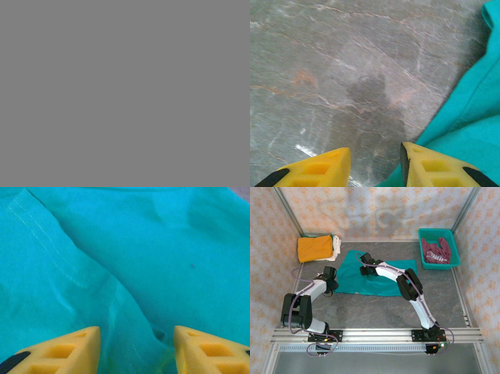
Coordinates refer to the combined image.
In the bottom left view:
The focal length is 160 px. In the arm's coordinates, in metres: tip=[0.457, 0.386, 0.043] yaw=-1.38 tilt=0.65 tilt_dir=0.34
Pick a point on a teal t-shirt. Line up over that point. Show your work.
Teal t-shirt: at (181, 256)
Going straight down, the gripper lands at: (137, 331)
Error right in the image ≈ 0.029 m
Error up in the image ≈ 0.047 m
Image right, in the arm's axes = (cos(yaw), sin(yaw)) = (cos(-1.38), sin(-1.38)) = (0.190, -0.982)
Image up, in the arm's axes = (-sin(yaw), cos(yaw)) = (0.982, 0.190)
Move = error right · image right + error up · image up = 0.029 · (0.190, -0.982) + 0.047 · (0.982, 0.190) = (0.052, -0.020) m
New position = tip + move = (0.457, 0.386) + (0.052, -0.020) = (0.509, 0.366) m
Distance to move = √(0.052² + (-0.020)²) = 0.056 m
Lined up to begin with (within 0.02 m)? 0.056 ≥ 0.02, so no
